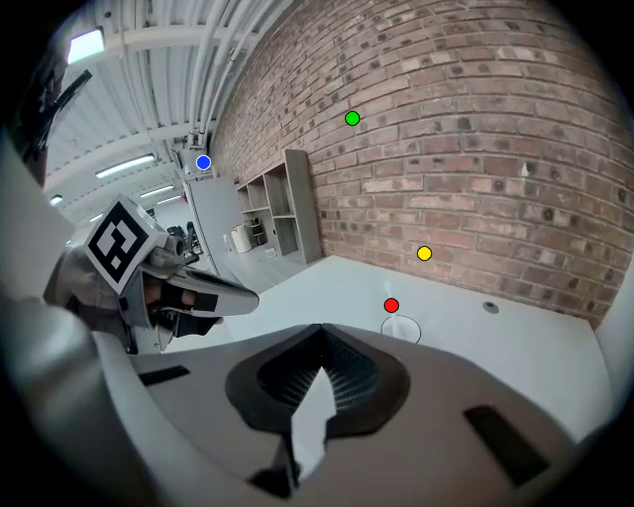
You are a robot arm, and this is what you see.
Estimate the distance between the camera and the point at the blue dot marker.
278.4 cm
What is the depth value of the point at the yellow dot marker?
47.1 cm
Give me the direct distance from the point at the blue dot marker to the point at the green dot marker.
411.2 cm
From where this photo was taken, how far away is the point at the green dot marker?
45.7 cm
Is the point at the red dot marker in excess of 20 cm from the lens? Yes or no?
yes
